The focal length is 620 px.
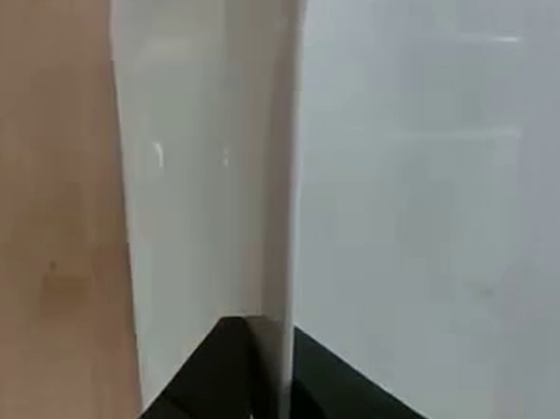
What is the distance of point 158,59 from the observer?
241 mm

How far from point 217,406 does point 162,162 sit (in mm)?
179

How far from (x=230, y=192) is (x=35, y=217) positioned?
7.6cm

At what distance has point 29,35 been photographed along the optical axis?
0.743ft

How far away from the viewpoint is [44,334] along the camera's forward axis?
22.6cm

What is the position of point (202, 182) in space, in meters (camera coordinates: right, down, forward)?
(-0.031, -0.010, 0.245)

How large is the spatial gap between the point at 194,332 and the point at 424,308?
0.289 feet

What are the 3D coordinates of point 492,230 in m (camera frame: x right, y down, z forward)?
(0.074, 0.008, 0.229)

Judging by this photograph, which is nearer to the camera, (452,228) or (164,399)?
(164,399)

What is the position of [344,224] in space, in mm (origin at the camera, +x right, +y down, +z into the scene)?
(21, 5, 210)

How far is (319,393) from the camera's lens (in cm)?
7.8

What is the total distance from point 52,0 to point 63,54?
0.020 meters

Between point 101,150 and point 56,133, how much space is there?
1.8 cm

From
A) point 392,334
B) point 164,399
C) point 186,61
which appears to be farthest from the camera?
point 186,61

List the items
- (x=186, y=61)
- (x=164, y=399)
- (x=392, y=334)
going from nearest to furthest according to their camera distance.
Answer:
(x=164, y=399)
(x=392, y=334)
(x=186, y=61)

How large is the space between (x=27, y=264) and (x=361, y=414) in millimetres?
185

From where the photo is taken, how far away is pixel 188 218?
244 millimetres

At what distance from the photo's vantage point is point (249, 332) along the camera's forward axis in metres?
0.099

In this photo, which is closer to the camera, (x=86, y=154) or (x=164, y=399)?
(x=164, y=399)

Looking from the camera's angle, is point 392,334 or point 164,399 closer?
point 164,399

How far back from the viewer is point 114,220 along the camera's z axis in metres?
0.235

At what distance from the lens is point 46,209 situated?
0.227 m

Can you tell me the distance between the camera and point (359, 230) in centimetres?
21.2
